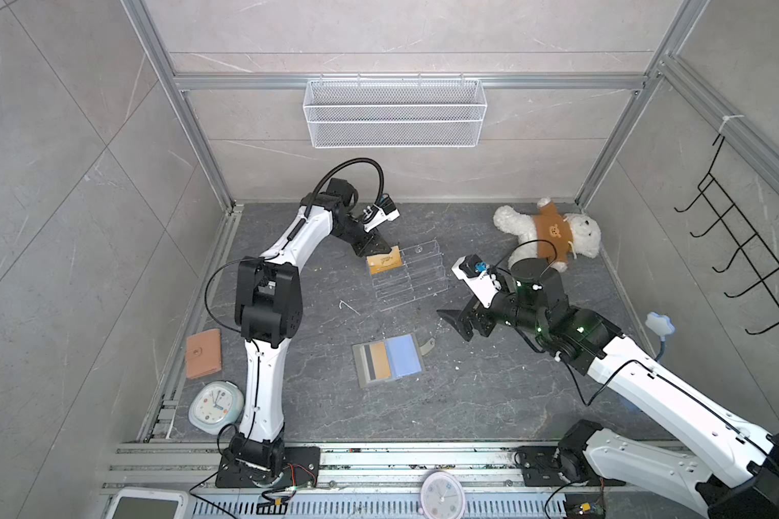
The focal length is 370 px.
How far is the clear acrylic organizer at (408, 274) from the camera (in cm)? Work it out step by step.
Opposite edges: (400, 251), (417, 298)
Actual span ≈ 13.8 cm
Span in pixels = √((417 − 400)² + (298 − 251)²) = 50 px
Depth = focal length × actual span ÷ span in pixels = 370 × 13.8 ÷ 50 = 102.1 cm
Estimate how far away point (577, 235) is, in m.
1.048
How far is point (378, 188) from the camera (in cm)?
83.8
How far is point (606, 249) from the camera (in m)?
1.167
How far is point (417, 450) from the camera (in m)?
0.782
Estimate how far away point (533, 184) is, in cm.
122.3
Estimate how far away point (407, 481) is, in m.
0.741
